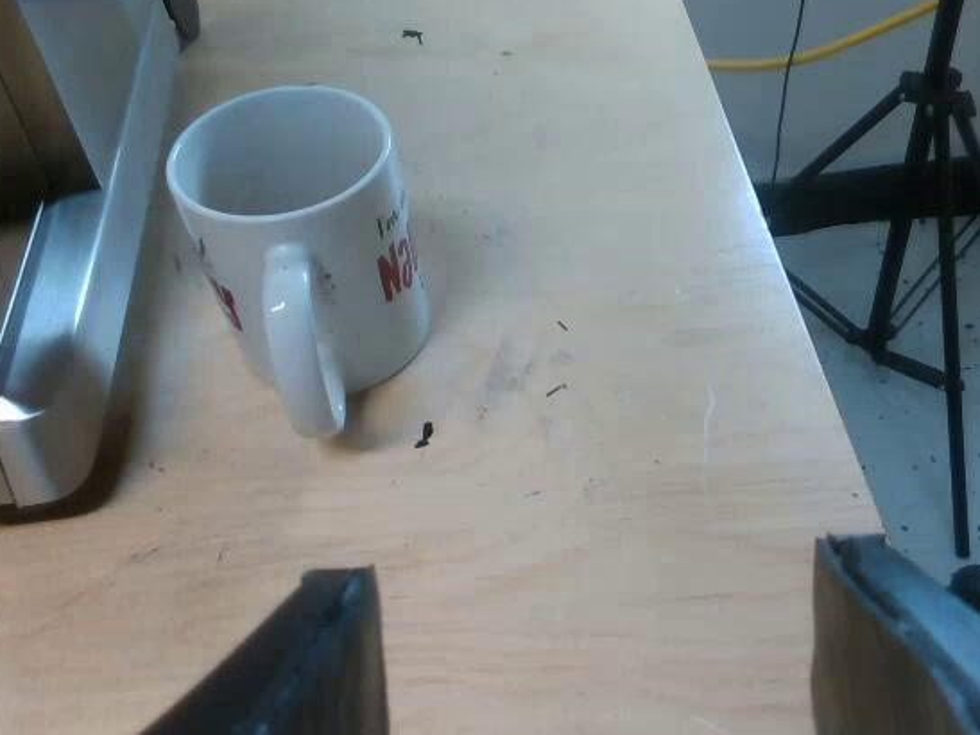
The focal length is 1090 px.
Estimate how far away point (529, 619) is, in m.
0.376
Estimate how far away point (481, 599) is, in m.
0.382
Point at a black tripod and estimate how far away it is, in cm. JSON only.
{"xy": [937, 97], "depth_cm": 112.6}
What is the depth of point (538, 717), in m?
0.352
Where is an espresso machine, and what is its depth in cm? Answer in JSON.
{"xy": [85, 34], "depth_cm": 47.1}
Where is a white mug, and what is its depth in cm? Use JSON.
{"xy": [283, 178], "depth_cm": 44.8}
